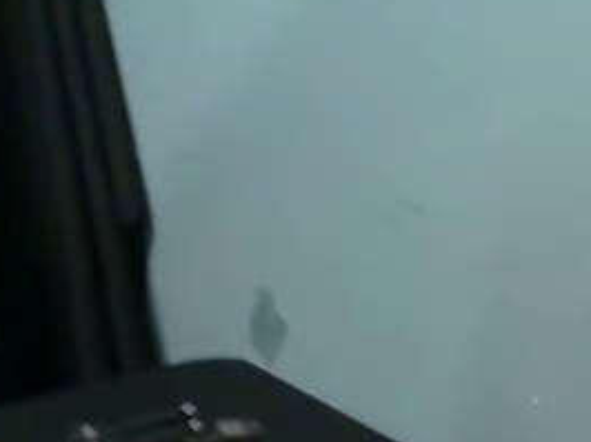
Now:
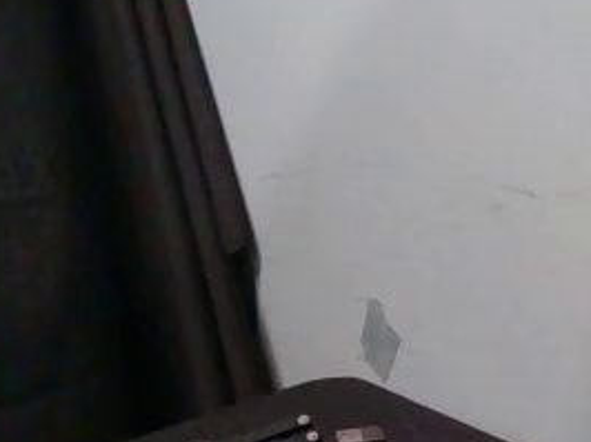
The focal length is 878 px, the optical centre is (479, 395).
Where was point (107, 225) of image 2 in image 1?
out of view
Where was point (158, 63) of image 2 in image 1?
[65, 31]
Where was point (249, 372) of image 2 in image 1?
[138, 343]
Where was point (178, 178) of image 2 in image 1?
[77, 147]
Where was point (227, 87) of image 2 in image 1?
[134, 63]
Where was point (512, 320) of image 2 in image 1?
[393, 322]
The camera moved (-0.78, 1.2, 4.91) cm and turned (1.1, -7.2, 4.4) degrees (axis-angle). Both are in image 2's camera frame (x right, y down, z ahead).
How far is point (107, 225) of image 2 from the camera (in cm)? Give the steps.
Same point in image 1: out of view, so can't triangulate
Depth by eye ≈ 85.0 cm
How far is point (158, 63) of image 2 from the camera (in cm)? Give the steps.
Same point in image 1: (65, 31)
Lens distortion: small
Without the rotation = (65, 31) rotated by (-1.1, 7.2, -4.4) degrees = (171, 95)
Shift in y = 95 - 63 = 32 px
Pixels from centre = 95 - 395 = -300 px
Depth = (focal length × move down - pixels from centre × move ahead) / shift = (878 × 1.2 - (-300) × 4.91) / 32 = (1053.6 - (-1473)) / 32 = 2526.6 / 32 = 79.0 cm
